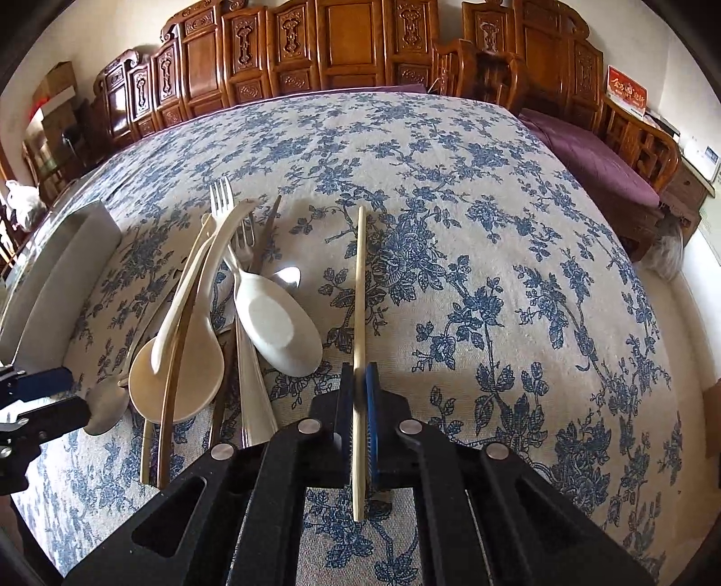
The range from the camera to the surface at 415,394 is 12.3 cm.
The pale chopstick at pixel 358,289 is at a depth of 15.5 cm.
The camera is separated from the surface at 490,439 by 10.7 cm.
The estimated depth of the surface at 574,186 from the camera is 22.9 cm.
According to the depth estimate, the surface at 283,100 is 44.0 cm from the camera.
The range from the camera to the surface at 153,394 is 10.2 cm.
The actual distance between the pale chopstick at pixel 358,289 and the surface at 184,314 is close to 9.9 cm.
